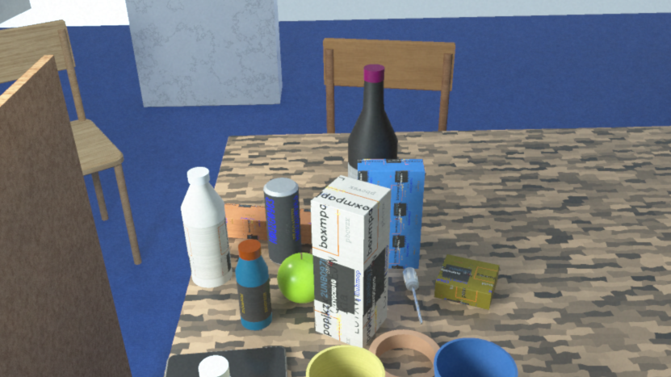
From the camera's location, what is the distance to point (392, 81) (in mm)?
2146

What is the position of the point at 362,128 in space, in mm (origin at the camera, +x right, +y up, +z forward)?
(39, 88, 968)

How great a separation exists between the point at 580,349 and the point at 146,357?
1.555 meters

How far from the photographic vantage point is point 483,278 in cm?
95.6

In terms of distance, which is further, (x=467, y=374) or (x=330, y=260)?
(x=330, y=260)

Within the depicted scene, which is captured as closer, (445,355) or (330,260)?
(445,355)

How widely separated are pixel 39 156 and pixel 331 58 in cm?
108.5

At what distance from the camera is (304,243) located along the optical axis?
1.088 m

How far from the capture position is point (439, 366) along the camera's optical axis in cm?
73.7

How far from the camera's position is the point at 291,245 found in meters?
1.016

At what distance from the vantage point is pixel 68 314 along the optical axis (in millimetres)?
1393

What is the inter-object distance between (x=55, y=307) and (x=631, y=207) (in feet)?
3.701

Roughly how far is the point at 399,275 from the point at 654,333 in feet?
1.182

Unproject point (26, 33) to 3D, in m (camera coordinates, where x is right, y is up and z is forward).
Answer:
(-1.087, 0.545, 2.295)

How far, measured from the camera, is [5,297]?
1124 millimetres

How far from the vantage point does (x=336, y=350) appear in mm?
724

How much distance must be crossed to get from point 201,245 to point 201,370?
0.311 meters

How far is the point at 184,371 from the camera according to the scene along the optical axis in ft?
2.736

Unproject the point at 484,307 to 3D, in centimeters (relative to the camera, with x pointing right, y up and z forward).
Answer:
(21.4, -17.0, 94.0)

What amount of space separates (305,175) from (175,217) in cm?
162.4
